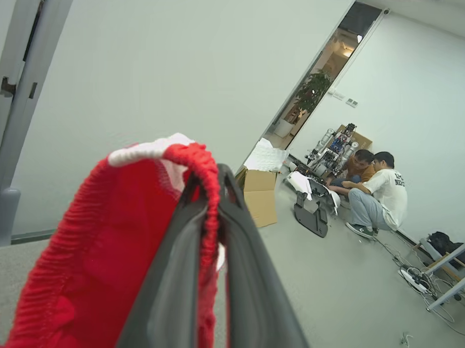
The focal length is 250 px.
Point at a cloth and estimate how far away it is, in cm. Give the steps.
Location: (385, 185)
Edge pixels: (377, 172), (404, 216)
Apparent size = sqrt((404 - 377)^2 + (216 - 172)^2) = 52 px
Real size: about 42.7 cm
Distance = focal length * real size / apparent size = 250 * 42.7 / 52 = 205.3 cm
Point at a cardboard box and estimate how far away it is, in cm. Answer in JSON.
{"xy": [255, 181], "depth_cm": 137.9}
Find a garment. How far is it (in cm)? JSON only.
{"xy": [367, 211], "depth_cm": 204.5}
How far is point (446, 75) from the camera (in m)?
2.650
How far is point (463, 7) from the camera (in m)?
2.258
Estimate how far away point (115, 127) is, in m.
0.589
